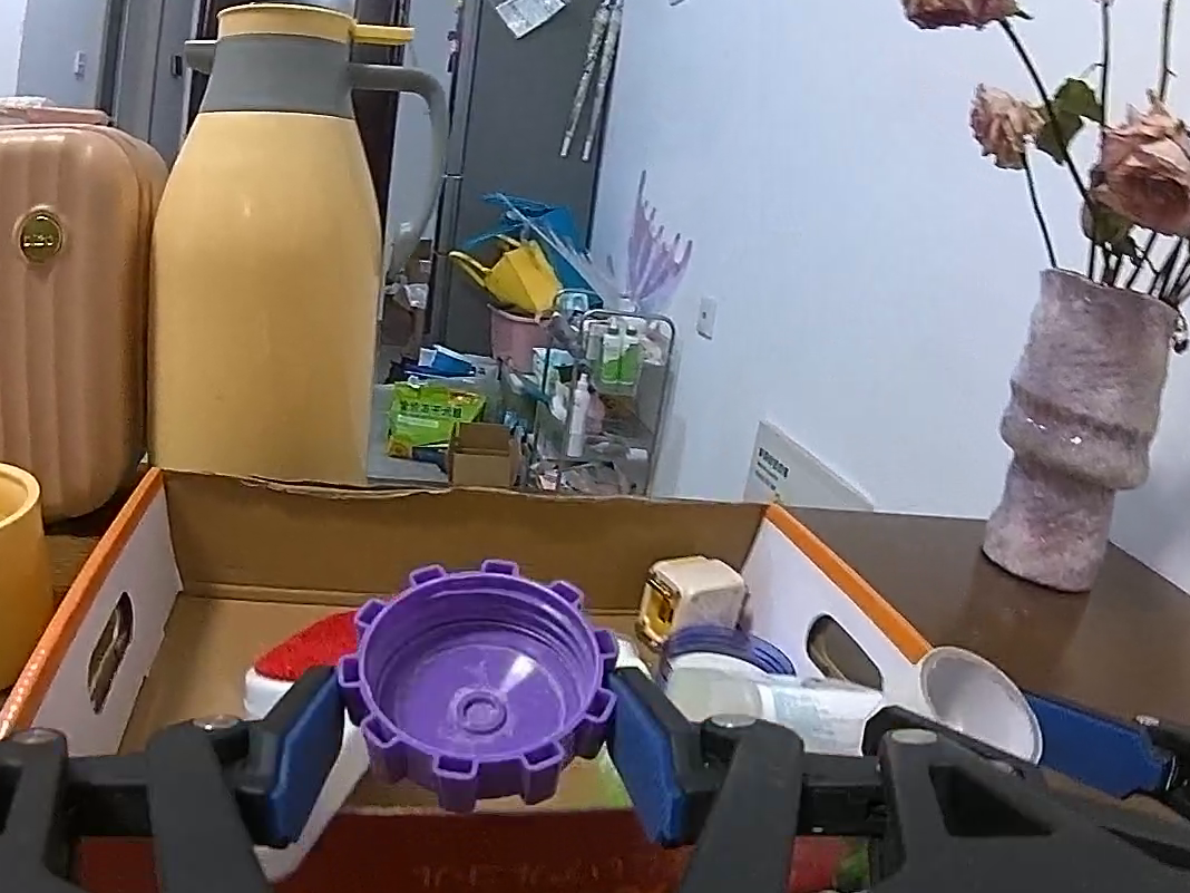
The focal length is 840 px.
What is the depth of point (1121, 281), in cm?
47.2
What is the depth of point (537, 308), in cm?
249.9
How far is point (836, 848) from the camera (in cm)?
23.0
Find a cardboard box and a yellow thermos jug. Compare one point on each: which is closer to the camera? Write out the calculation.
Cardboard box: at (484, 449), depth: about 225.6 cm
Yellow thermos jug: at (273, 259), depth: about 42.3 cm
Compare the depths: 42.3 < 225.6
Closer to the camera: yellow thermos jug
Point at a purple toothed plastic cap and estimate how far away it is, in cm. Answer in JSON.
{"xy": [471, 681], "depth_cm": 16.2}
